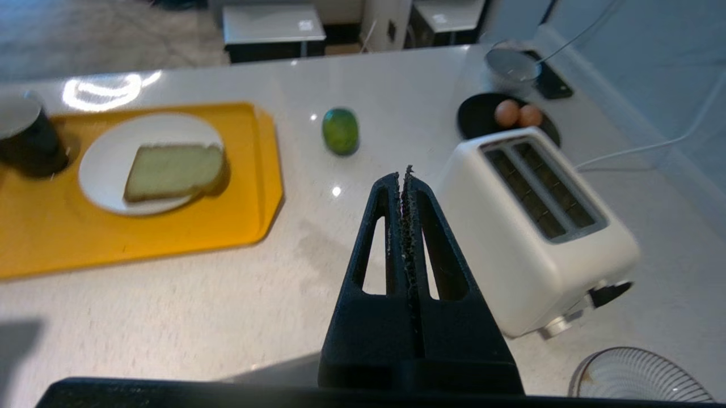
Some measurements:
Question: Which is the closer of the two, the white toaster seen at (x=539, y=226) or the bread seen at (x=173, y=172)?
Answer: white toaster

Question: Estimate how far from the lens the lime seen at (x=340, y=130) is. (in mm) Digits only.
Answer: 593

Question: what is distance of the point at (x=114, y=36) to the camera
(in mm) Digits only.
Answer: 2041

Question: What's the camera depth reading for the point at (x=191, y=92) in mm? Digits only.
Answer: 682

Question: how about the point at (x=552, y=167), is it farther than 800 mm from the camera
Answer yes or no.
Answer: No

Question: Find the depth of the point at (x=44, y=328). (in mm) Digits only.
Answer: 424

Question: dist the bread seen at (x=173, y=172) to the white toaster seen at (x=539, y=226) in mm? Digits only.
Answer: 494

Question: Can you tell how far the point at (x=85, y=230) is from the camera in mm? Digits only.
Answer: 497

